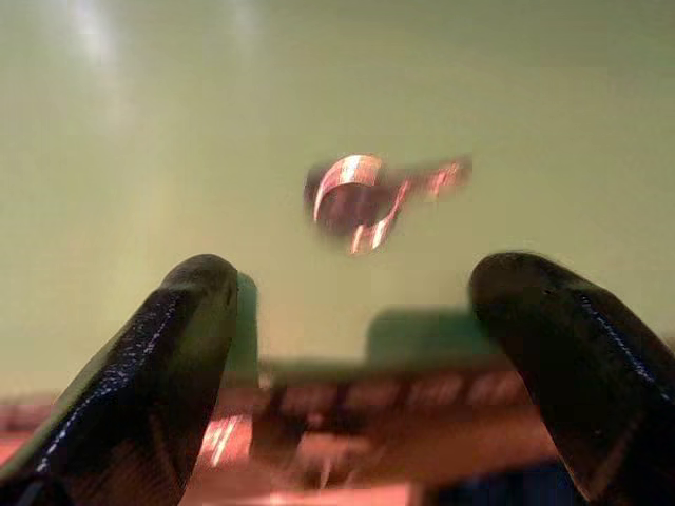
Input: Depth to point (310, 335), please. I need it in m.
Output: About 0.111 m
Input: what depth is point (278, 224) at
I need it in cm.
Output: About 12.2 cm
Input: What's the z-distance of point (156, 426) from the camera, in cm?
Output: About 6.2 cm
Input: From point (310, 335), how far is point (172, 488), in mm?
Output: About 49 mm
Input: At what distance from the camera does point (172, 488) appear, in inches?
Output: About 2.7 in
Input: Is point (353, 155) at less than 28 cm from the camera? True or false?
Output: True
